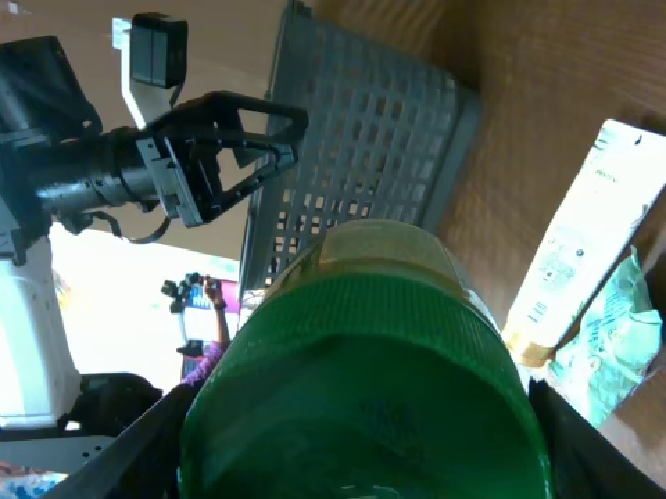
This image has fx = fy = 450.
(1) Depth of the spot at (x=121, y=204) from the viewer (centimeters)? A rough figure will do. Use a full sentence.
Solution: Measured from the camera, the spot at (x=121, y=204) is 36 cm away.
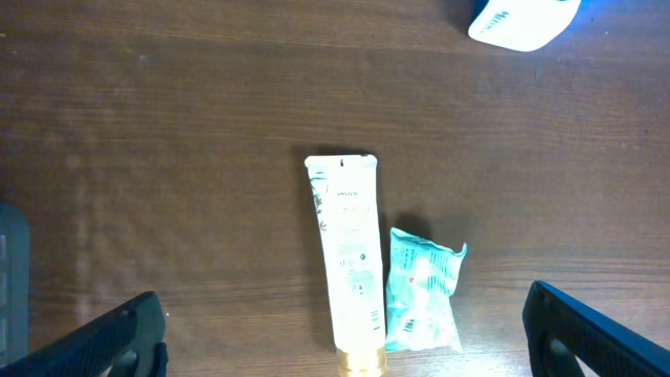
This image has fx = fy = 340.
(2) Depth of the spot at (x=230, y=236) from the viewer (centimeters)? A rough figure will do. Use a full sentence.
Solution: Measured from the camera, the spot at (x=230, y=236) is 34 cm away.
